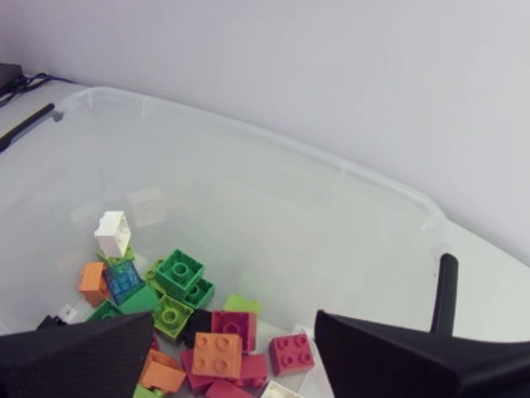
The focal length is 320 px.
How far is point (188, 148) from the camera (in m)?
0.21
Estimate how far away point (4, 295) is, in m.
0.21
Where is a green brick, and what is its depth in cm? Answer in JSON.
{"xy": [171, 315], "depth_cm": 27.4}
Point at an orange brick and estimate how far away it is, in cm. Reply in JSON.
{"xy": [217, 346], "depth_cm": 21.7}
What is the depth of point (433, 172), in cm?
39.0
